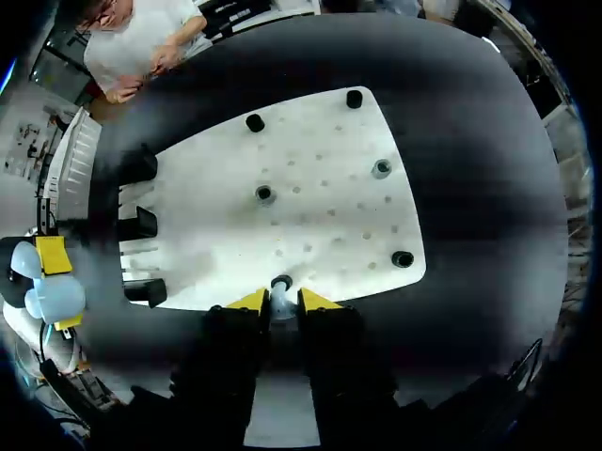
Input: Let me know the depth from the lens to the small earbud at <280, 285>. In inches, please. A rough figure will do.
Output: 5
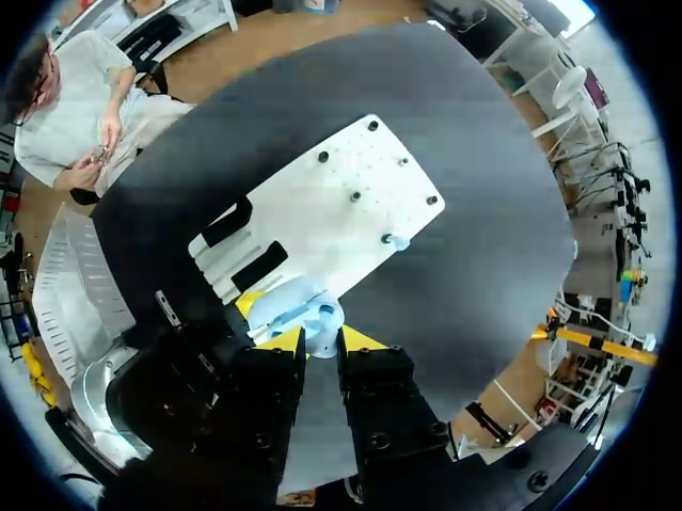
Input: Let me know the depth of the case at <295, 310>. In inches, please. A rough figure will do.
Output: 5
